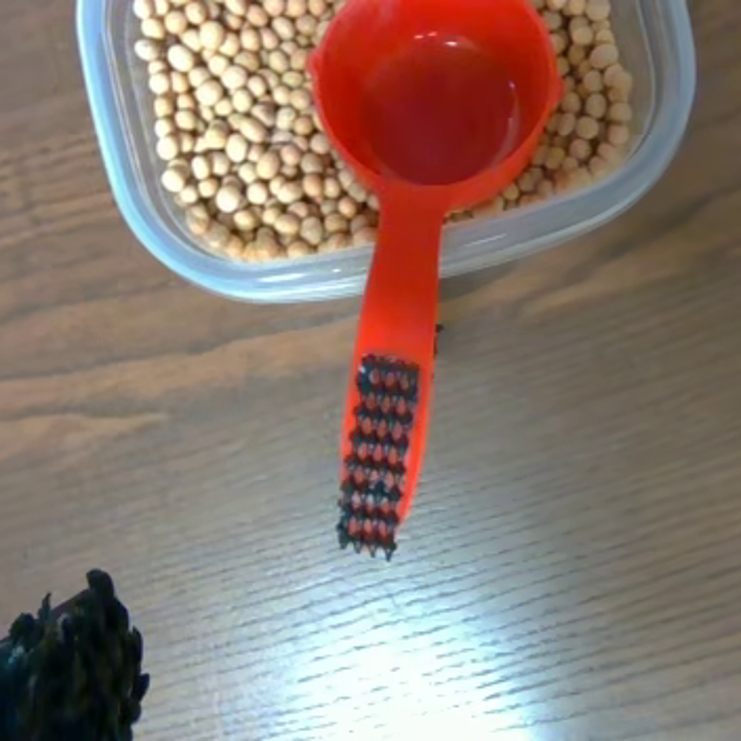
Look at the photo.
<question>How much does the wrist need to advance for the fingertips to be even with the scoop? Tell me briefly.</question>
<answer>Close to 15.1 centimeters.</answer>
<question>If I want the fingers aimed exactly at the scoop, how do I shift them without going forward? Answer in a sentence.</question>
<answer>You'd go 0.5 centimeters left and 6.9 centimeters up.</answer>
